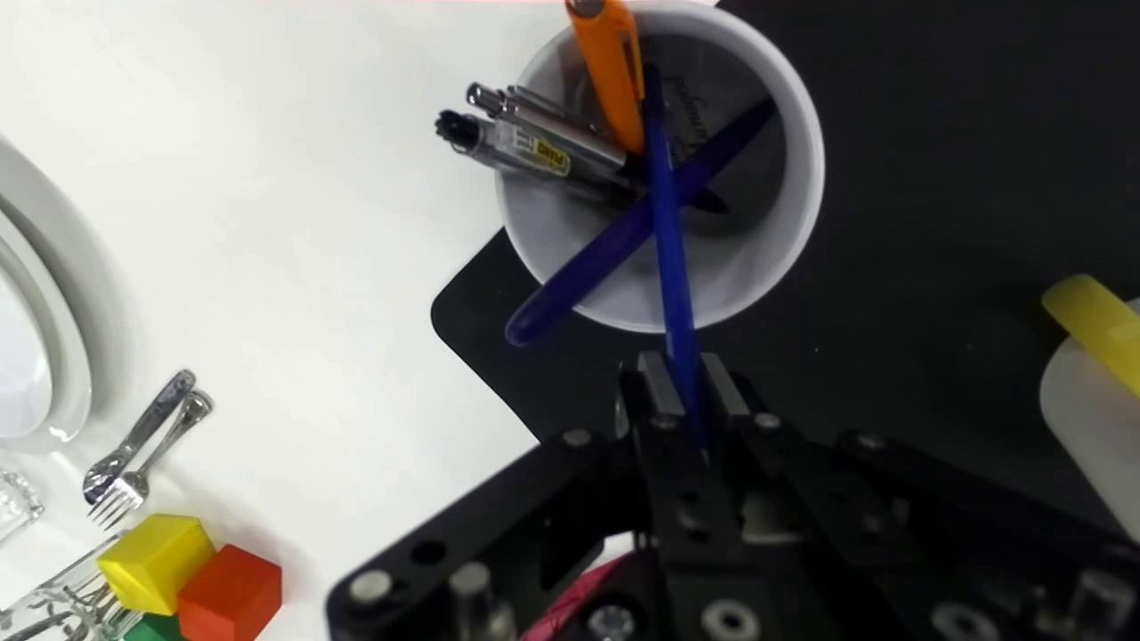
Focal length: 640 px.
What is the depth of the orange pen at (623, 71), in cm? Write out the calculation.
Physical size ≈ 1.3 cm
Edges: (591, 80), (642, 66)
Size in pixels = √((642 − 591)² + (80 − 66)²) = 53 px
Depth = focal length × physical size / size in pixels = 640 × 1.3 / 53 = 15.7 cm
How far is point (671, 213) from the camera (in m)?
0.186
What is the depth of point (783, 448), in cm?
11.9
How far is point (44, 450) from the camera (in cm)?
47.1
